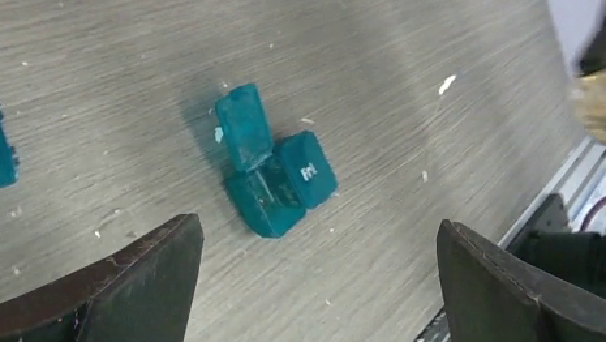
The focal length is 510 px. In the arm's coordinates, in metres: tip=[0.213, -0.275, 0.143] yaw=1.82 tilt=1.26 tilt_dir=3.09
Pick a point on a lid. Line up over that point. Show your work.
Lid: pixel (244, 124)
Where the gripper would land: (136, 252)
Gap right in the image ~ 0.035 m
Gap up in the image ~ 0.063 m
Image right, in the arm's axes = (cos(yaw), sin(yaw)) = (cos(1.82), sin(1.82)) = (-0.247, 0.969)
Image up, in the arm's axes = (-sin(yaw), cos(yaw)) = (-0.969, -0.247)
Move = gap right * image right + gap up * image up = 0.035 * (-0.247, 0.969) + 0.063 * (-0.969, -0.247) = (-0.070, 0.018) m
New position = tip + move = (0.213, -0.275) + (-0.070, 0.018) = (0.143, -0.257) m
Length of the move = sqrt((-0.070)**2 + 0.018**2) = 0.072 m
Lined up before moving (within 0.02 m)? 0.072 >= 0.02, so no
